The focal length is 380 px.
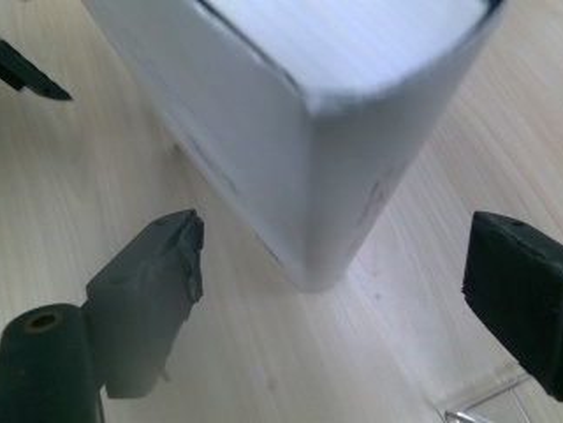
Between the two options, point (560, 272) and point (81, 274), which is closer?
point (560, 272)

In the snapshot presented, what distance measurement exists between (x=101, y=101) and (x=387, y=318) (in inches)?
10.55

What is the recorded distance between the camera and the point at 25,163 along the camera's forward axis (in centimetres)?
28.9

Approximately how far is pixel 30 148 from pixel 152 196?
10.3 cm

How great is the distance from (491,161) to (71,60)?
13.43 inches

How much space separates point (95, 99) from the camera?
1.005 ft

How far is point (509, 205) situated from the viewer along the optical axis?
0.857ft

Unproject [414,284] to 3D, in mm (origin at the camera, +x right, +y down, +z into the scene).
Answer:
(87, 48, 246)

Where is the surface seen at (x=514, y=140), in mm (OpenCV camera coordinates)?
(175, -54, 278)

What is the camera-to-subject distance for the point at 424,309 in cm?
24.1

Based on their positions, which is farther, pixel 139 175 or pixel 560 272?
pixel 139 175

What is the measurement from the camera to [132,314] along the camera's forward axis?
66 millimetres

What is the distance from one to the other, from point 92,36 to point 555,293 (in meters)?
0.37

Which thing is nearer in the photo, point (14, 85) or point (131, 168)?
point (14, 85)

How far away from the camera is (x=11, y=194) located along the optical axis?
0.28 m

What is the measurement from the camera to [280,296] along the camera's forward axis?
0.814ft

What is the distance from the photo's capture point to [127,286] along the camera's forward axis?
2.56 inches

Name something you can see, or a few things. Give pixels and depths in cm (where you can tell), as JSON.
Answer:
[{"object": "tabletop", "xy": [542, 113], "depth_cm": 28.5}, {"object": "book", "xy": [314, 124]}]
